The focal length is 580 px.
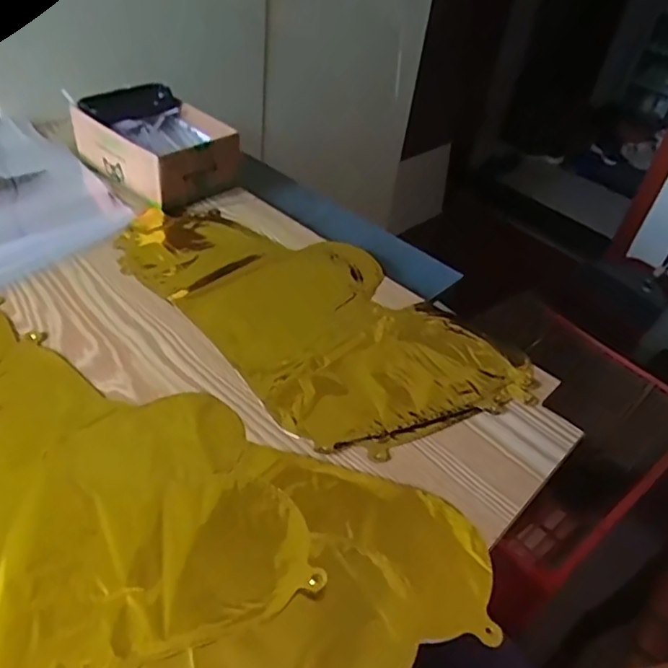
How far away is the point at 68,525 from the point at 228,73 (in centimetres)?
97.9

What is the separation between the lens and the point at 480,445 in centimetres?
47.6

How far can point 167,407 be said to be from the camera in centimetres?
47.3

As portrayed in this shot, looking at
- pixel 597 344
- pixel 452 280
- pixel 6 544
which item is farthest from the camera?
pixel 597 344

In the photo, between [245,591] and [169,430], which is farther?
[169,430]

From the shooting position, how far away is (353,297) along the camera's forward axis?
61.0 cm

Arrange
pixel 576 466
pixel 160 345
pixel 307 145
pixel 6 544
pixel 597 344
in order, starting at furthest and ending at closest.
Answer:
pixel 307 145 > pixel 597 344 > pixel 576 466 > pixel 160 345 > pixel 6 544

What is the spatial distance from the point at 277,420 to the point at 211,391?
64 mm

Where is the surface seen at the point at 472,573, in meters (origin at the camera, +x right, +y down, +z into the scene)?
(0.093, 0.161, 0.388)

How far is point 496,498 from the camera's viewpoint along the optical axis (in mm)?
435

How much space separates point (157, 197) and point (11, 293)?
8.00 inches

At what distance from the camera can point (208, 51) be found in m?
1.12

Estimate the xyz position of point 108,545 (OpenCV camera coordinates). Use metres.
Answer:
(-0.148, 0.139, 0.379)

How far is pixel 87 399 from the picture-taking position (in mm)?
470

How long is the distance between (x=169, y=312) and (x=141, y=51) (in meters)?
0.83

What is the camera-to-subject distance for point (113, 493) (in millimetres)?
408

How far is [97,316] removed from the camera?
0.55 meters

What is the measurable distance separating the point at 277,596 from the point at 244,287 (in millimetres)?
324

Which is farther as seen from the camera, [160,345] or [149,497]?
[160,345]

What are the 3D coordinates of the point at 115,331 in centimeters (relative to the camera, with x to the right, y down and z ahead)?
(-20.1, -0.2, 53.3)

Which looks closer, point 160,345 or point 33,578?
point 33,578

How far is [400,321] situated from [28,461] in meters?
0.35

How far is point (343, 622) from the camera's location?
357 millimetres
